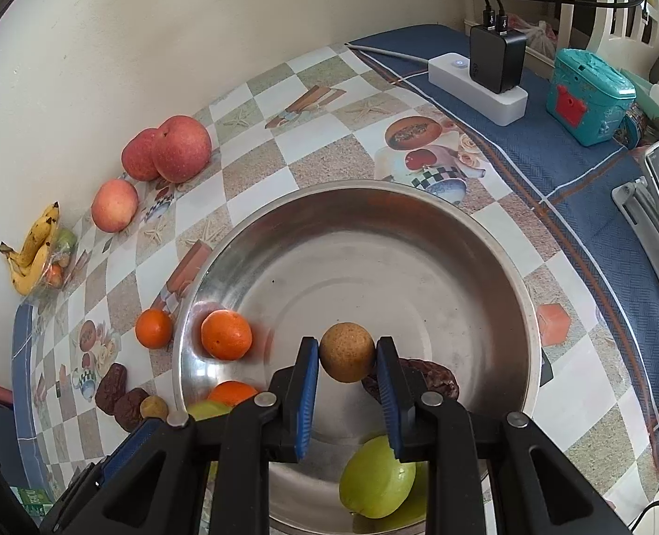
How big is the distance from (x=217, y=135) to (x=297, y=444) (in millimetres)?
368

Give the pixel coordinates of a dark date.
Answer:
(431, 373)

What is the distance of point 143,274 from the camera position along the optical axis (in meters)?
0.256

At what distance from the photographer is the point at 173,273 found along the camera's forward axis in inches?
9.54

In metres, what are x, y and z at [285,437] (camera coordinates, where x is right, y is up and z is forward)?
(-0.012, -0.045, 0.066)

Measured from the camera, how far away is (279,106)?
314mm

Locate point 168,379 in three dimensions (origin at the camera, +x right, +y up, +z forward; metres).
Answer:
(-0.141, -0.096, 0.207)

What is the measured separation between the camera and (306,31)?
32.6 cm

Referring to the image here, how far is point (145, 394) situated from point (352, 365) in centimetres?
20.6

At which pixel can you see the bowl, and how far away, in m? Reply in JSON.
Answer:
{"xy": [359, 194], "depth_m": 0.189}

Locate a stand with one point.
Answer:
(646, 233)

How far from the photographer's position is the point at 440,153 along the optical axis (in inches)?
8.26

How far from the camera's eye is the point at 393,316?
179mm

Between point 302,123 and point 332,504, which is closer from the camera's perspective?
point 332,504

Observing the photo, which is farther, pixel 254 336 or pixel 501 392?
pixel 254 336

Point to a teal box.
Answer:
[588,93]

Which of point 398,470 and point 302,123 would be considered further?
point 302,123

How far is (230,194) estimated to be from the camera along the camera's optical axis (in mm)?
254

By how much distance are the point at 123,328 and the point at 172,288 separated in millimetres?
88

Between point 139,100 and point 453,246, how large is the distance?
46.3 cm

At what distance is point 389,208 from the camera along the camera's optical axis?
186 millimetres

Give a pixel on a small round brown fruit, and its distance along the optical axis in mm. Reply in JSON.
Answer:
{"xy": [347, 352], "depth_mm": 115}
